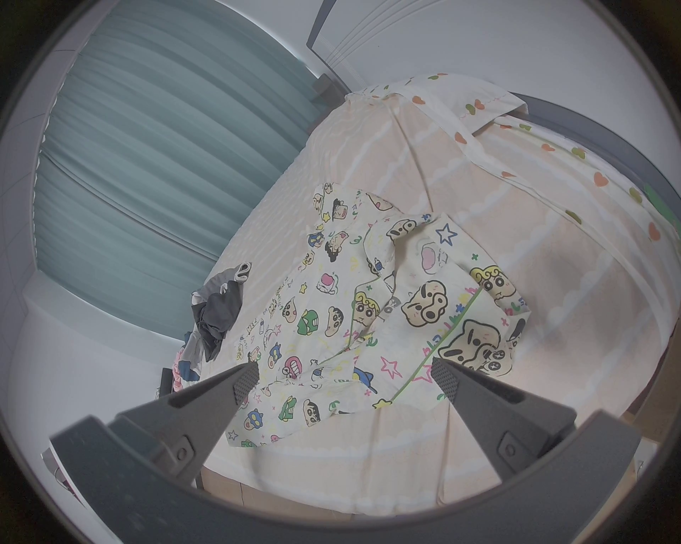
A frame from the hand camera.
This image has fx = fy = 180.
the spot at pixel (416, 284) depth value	21.2cm
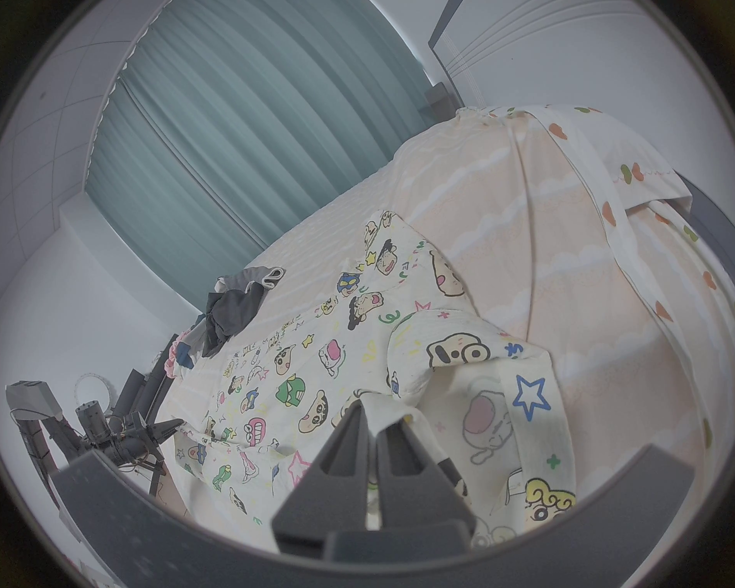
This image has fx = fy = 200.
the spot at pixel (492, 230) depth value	15.5cm
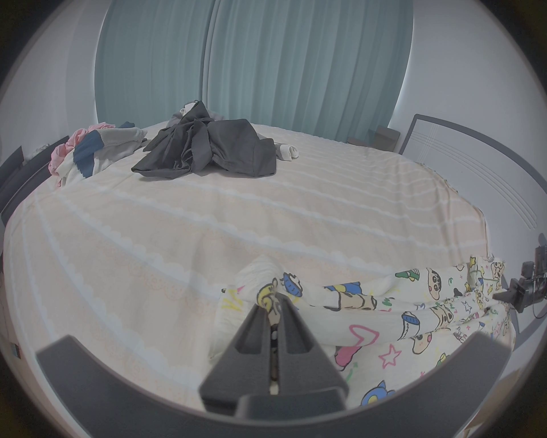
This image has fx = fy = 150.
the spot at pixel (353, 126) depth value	119.1cm
